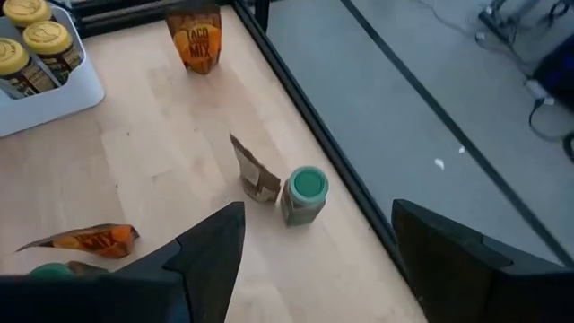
Does nudging the brown packet at pixel column 194, row 19 on its right side, as the camera sees it, move it closer or farther, relative to the yellow-lidded spice jar at pixel column 47, row 35?
closer
If this image were mirrored top-to-bottom, would the green-lidded jar at pixel column 306, row 188 then be to the left or right of the brown packet at pixel column 194, row 19?
right
From the camera's view, does the yellow-lidded spice jar at pixel column 47, row 35 add to the count of things on the gripper's left side?
yes
